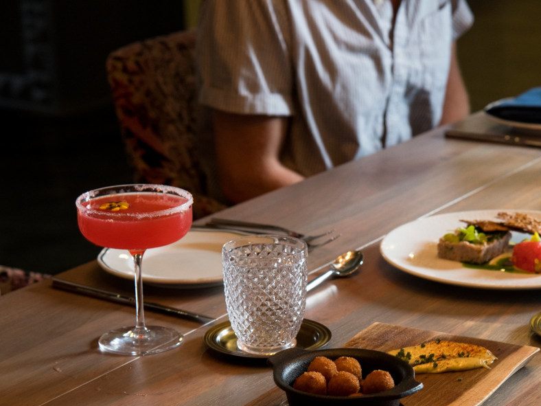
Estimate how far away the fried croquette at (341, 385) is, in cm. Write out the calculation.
Edge pixels: (327, 384), (359, 384)
Real span: about 2.5 cm
Span in pixels = 359 - 327 = 32 px
Focal length: about 1760 px
Distance from the camera = focal length * real span / span in pixels = 1760 * 2.5 / 32 = 137.5 cm
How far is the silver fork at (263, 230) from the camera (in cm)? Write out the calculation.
Edge pixels: (204, 224), (334, 239)
Real span: about 13.3 cm
Span in pixels = sqrt((334 - 204)^2 + (239 - 224)^2) = 131 px
Distance from the camera = focal length * real span / span in pixels = 1760 * 13.3 / 131 = 178.7 cm
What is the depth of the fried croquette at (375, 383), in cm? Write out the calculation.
Edge pixels: (360, 382), (394, 382)
Real span: about 2.6 cm
Span in pixels = 394 - 360 = 34 px
Distance from the camera = focal length * real span / span in pixels = 1760 * 2.6 / 34 = 134.6 cm
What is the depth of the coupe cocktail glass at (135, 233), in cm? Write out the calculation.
Edge pixels: (134, 184), (134, 355)
Real span: about 15.0 cm
Span in pixels = 355 - 184 = 171 px
Distance from the camera = focal length * real span / span in pixels = 1760 * 15.0 / 171 = 154.4 cm
